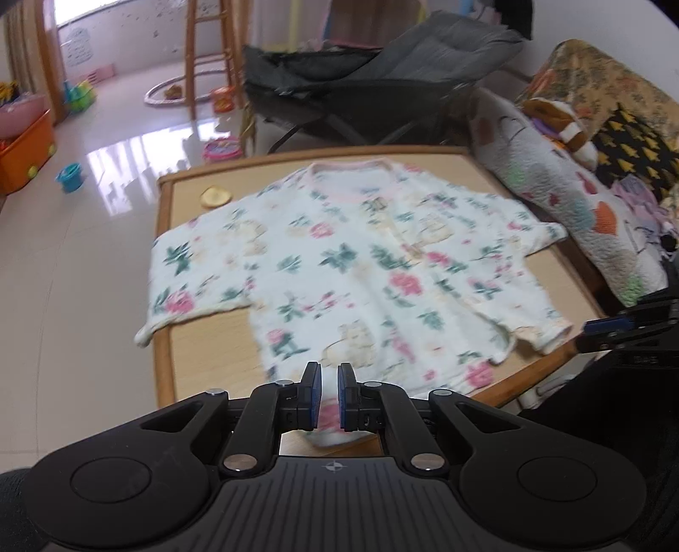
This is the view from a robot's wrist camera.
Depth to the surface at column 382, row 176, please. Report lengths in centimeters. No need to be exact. 41
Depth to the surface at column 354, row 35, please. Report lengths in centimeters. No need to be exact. 197
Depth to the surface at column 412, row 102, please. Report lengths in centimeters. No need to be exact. 71
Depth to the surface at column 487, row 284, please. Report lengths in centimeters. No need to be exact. 31
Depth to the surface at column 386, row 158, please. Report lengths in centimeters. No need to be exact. 45
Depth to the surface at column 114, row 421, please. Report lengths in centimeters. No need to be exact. 59
